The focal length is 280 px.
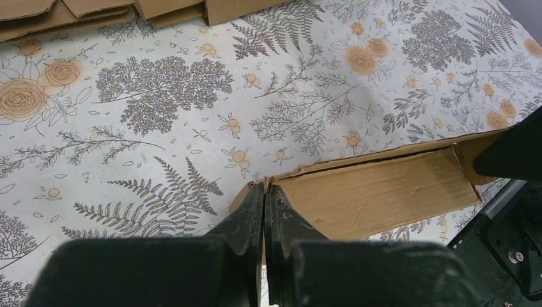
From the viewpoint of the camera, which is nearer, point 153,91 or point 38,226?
point 38,226

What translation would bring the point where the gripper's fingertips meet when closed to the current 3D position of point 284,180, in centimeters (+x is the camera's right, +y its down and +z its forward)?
(1.0, -0.4, 2.5)

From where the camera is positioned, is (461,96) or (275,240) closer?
(275,240)

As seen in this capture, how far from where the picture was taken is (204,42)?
1.007 ft

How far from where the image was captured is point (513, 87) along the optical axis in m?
0.42

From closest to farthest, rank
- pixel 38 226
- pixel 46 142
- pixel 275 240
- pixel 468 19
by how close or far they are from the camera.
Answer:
pixel 275 240 → pixel 38 226 → pixel 46 142 → pixel 468 19

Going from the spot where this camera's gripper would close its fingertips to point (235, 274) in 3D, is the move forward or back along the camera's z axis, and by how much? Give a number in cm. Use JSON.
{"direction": "back", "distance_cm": 10.4}

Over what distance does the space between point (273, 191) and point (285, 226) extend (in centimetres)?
4.1

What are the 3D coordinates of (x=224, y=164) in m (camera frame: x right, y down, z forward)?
(-0.046, 0.007, 0.266)

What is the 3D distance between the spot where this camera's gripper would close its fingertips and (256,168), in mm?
124

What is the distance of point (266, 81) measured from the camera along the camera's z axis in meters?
0.31

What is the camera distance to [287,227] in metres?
0.09

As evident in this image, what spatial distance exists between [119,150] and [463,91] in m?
0.45

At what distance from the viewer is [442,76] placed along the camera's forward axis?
15.40 inches

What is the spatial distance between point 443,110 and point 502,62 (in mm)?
183

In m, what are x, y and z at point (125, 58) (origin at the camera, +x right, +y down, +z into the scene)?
(-0.149, -0.099, 0.276)

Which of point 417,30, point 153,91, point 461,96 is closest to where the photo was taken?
point 153,91

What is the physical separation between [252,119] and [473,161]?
198 millimetres

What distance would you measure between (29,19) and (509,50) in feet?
2.12

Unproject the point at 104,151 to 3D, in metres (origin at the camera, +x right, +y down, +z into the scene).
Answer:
(-0.149, -0.005, 0.242)

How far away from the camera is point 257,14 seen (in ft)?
1.12

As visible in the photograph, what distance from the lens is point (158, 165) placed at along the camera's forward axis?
0.25 m

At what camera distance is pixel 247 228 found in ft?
0.28

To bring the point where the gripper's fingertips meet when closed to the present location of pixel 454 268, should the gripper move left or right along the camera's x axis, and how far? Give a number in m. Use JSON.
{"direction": "right", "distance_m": 0.023}

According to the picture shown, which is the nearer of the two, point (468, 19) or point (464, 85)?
point (464, 85)

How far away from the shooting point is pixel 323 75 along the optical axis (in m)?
0.34

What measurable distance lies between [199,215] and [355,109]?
215 mm
